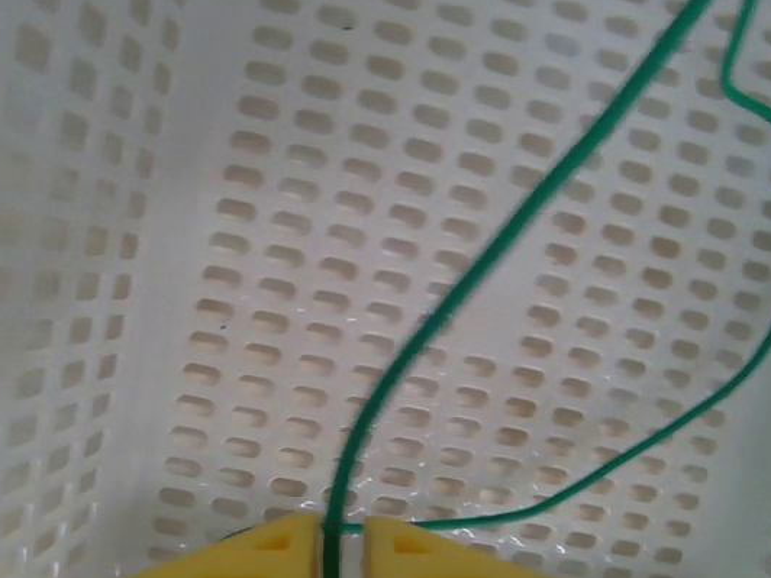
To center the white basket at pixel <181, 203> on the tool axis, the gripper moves 44 mm left and 36 mm up.
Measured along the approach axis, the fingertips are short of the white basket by 85 mm.
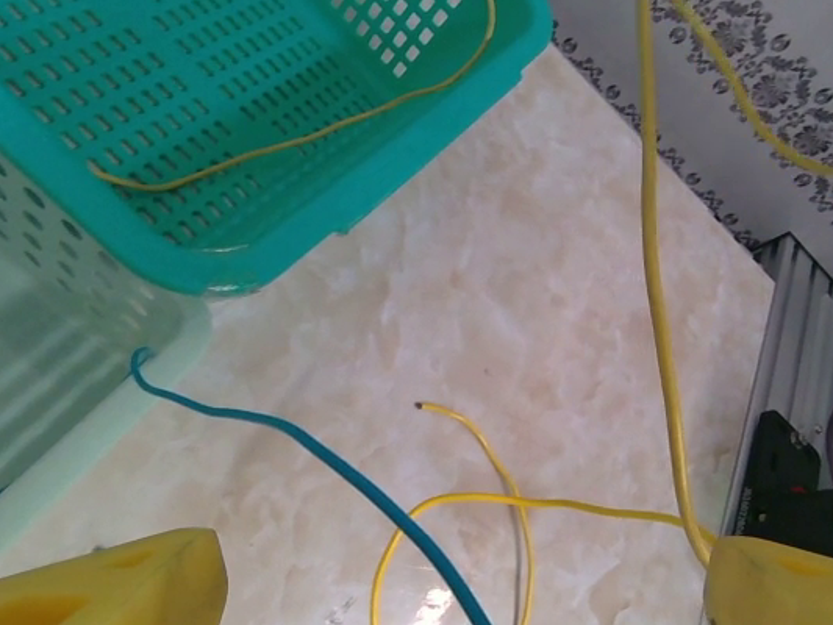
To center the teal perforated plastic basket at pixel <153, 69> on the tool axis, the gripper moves 156 mm left and 60 mm up.
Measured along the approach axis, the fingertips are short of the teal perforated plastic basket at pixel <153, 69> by 262 mm.
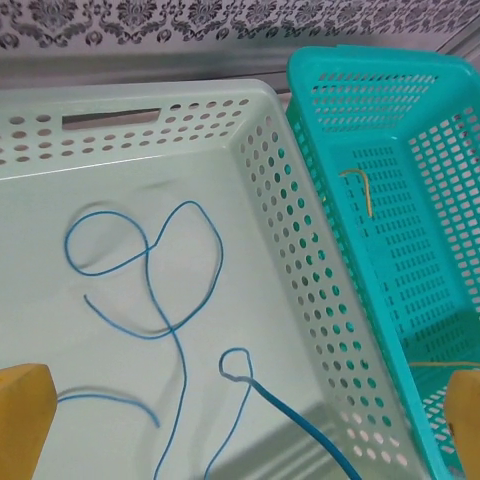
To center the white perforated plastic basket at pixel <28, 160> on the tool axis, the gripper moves 157 mm left and 3 mm up.
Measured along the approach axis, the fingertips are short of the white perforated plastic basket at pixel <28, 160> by 203 mm.
